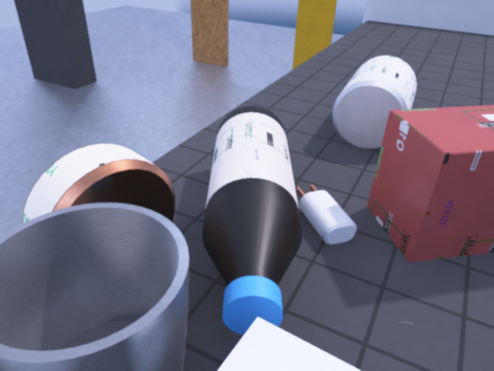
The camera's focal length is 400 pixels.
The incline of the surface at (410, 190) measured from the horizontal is 90 degrees.
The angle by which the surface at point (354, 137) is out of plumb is 0 degrees.
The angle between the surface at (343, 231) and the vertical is 0 degrees.
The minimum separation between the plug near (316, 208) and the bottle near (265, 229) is 12 millimeters.
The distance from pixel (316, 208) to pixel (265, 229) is 90 millimeters.
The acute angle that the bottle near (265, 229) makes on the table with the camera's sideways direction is 90 degrees.
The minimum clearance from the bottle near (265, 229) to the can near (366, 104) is 79 millimeters.
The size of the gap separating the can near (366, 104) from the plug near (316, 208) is 107 millimeters.
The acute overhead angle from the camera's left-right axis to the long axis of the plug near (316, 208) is 71 degrees.
